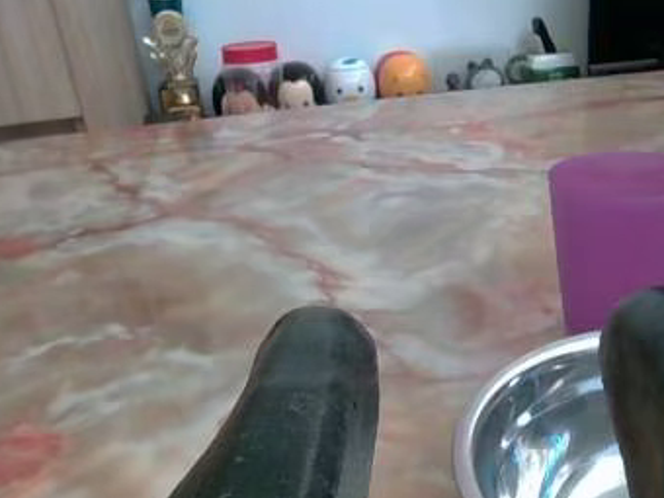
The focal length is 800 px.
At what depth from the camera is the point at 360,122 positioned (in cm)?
85.9

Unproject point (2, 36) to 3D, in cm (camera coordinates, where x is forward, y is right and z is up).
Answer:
(98.6, -37.3, 24.2)

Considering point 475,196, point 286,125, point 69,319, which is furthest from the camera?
point 286,125

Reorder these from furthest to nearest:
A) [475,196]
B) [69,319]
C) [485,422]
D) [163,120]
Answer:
[163,120]
[475,196]
[69,319]
[485,422]

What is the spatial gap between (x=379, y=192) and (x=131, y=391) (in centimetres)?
30.0

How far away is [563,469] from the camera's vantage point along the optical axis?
0.859ft

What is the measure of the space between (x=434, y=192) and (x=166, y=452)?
34.2 centimetres

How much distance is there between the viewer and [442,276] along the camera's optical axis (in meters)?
0.472

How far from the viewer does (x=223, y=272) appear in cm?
51.6

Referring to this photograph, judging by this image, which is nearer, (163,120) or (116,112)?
(116,112)

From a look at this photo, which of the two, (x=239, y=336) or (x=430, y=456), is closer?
(x=430, y=456)

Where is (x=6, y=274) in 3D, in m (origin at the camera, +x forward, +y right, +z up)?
(0.564, -0.216, -0.018)

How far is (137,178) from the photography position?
0.745 m

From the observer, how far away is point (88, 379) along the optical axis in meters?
0.408

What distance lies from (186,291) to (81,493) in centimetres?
18.7

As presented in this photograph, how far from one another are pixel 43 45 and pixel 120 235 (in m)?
0.483

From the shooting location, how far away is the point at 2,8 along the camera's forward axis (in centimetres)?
97.4

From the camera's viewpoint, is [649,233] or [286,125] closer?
[649,233]

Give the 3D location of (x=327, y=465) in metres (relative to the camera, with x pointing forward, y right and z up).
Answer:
(0.067, 0.000, -0.019)

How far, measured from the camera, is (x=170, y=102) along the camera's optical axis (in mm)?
1516

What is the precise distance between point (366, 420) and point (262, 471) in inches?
0.85

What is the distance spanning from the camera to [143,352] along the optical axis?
1.403 feet

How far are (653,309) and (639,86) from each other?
0.882 meters
